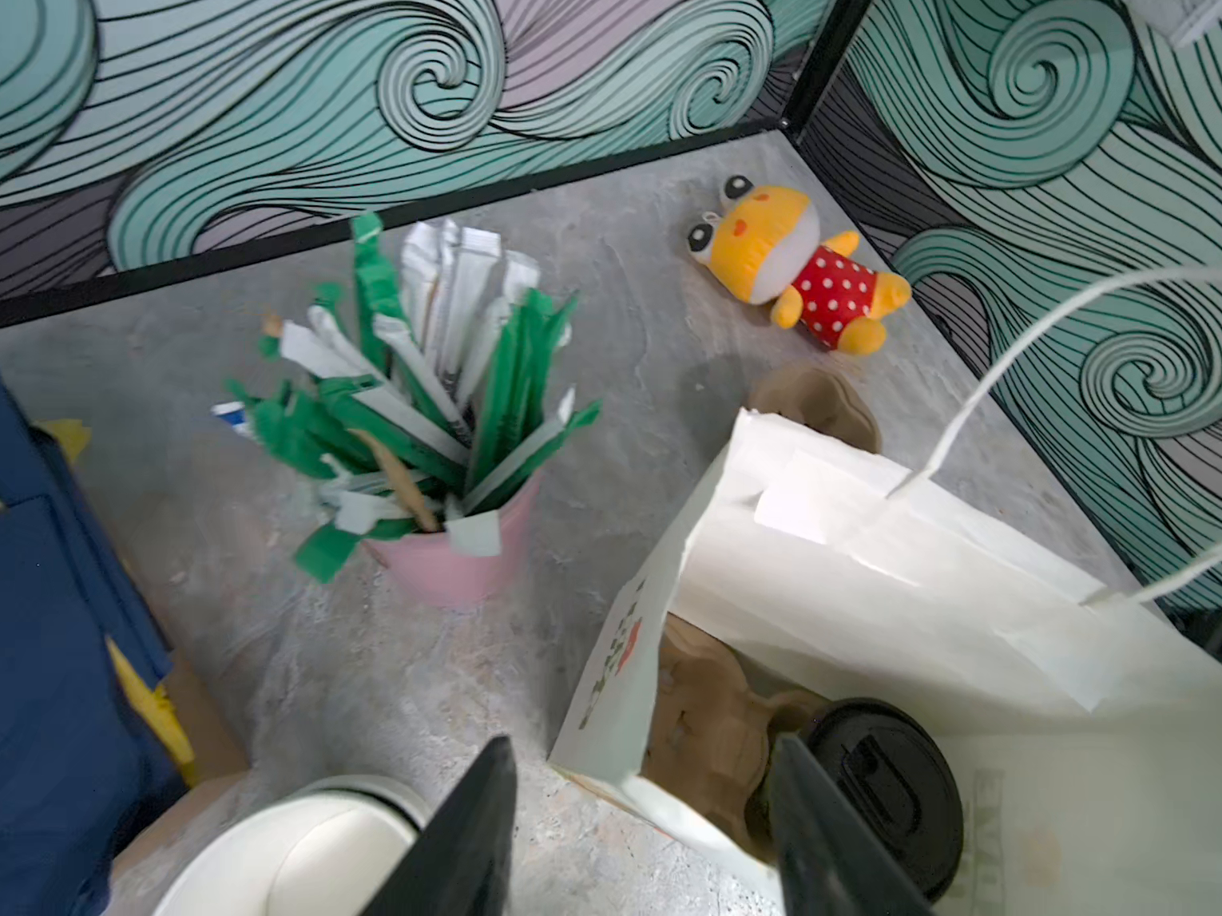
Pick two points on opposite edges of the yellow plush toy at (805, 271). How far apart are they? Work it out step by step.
Real size ≈ 18.3 cm
Opposite edges: (725, 213), (884, 328)
Size in pixels = √((884 - 725)² + (328 - 213)²) = 196 px
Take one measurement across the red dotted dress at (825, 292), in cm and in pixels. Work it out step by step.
Real size ≈ 7.0 cm
Opposite edges: (799, 273), (859, 316)
Size in pixels = √((859 - 799)² + (316 - 273)²) = 74 px
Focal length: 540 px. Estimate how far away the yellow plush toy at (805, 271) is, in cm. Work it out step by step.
Depth = focal length · real size / size in pixels = 540 · 18.3 / 196 = 50.4 cm
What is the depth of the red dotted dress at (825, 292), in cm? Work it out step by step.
Depth = focal length · real size / size in pixels = 540 · 7.0 / 74 = 51.1 cm
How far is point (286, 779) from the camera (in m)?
0.32
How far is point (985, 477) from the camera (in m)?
0.55
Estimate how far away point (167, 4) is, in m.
0.33
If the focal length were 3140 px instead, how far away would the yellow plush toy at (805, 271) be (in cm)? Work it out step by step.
Depth = focal length · real size / size in pixels = 3140 · 18.3 / 196 = 293.2 cm
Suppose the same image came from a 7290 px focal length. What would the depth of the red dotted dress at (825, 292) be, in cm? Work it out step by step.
Depth = focal length · real size / size in pixels = 7290 · 7.0 / 74 = 689.6 cm
